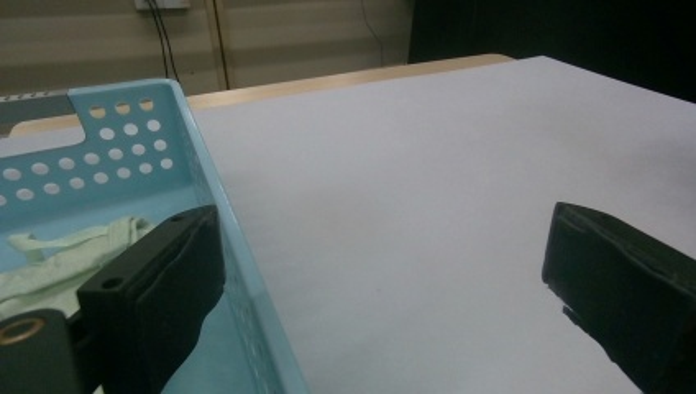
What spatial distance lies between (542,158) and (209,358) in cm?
33.2

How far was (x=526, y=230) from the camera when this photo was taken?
0.863 feet

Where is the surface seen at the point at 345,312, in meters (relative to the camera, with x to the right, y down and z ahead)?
(-0.002, 0.066, 0.203)

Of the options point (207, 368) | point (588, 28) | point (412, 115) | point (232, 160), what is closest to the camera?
point (207, 368)

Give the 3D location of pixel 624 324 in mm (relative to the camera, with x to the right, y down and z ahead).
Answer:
(52, 24, 67)

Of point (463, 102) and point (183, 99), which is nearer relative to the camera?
point (183, 99)

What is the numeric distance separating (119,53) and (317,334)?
1384 millimetres

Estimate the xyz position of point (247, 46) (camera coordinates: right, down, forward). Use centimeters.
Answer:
(-41.0, -60.8, 143.3)

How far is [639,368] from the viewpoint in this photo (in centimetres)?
6.4

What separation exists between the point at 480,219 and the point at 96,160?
0.937 ft

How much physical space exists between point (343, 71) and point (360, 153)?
1481 millimetres

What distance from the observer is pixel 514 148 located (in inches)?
14.23

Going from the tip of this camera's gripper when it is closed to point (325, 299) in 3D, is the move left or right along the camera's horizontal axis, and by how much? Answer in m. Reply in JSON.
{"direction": "left", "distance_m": 0.023}

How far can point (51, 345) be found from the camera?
52 millimetres

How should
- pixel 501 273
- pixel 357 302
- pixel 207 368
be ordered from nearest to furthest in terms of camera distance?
pixel 207 368, pixel 357 302, pixel 501 273

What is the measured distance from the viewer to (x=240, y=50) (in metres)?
1.43

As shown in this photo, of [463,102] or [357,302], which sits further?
[463,102]

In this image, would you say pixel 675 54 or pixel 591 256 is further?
pixel 675 54

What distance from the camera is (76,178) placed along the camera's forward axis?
0.817ft

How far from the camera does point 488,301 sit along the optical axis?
21.4cm

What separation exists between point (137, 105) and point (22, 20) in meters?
1.23

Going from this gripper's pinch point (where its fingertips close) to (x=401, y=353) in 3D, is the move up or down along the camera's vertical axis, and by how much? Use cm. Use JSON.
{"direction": "down", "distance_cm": 7.4}

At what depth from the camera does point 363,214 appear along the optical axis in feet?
0.89

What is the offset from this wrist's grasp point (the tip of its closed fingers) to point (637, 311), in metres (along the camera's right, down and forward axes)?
(0.043, 0.013, -0.049)

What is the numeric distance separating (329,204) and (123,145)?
153mm

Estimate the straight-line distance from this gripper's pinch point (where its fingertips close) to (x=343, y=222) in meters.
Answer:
0.15

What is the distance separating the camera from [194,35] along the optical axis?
1.29m
